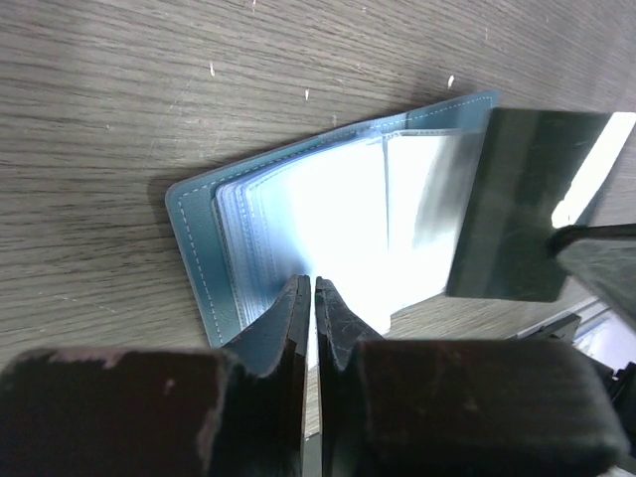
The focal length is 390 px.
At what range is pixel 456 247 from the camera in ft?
0.554

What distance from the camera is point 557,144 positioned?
0.144 m

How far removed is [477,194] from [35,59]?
14.7cm

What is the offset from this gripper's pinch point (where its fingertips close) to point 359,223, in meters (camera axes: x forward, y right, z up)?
(0.006, 0.019, 0.025)

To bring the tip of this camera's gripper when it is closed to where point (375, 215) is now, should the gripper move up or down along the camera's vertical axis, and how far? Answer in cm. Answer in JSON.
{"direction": "up", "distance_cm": 2.9}

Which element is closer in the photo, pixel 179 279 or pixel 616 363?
pixel 179 279

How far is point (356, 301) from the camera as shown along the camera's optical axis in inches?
6.76

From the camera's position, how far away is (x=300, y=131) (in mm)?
137

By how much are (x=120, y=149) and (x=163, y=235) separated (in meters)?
0.028

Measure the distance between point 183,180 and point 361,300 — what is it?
0.093m

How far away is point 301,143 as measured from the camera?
13.6 centimetres

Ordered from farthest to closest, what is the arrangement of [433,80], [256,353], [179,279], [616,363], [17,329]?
[616,363] > [433,80] > [179,279] > [17,329] > [256,353]

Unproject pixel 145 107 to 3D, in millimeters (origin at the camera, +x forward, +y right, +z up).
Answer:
(105, -47, 36)

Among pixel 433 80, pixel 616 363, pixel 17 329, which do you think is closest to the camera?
pixel 17 329

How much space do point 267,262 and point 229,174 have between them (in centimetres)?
3.4

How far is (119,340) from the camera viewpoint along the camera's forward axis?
0.407 ft

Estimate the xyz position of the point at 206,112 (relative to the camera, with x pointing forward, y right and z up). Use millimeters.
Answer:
(115, -33, 38)

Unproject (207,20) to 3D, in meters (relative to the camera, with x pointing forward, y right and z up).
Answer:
(0.106, -0.031, 0.060)

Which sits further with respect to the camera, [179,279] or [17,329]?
[179,279]

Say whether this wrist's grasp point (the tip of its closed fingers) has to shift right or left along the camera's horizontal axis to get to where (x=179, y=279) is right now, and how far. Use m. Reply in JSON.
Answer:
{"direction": "left", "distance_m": 0.043}

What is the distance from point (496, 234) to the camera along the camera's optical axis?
164mm

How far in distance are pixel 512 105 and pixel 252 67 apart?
16.2 cm

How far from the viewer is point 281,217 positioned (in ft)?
0.434

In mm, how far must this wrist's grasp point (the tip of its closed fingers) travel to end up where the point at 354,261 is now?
24

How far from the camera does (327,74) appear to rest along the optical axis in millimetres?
136

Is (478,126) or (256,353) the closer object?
(256,353)

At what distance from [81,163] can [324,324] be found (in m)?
0.075
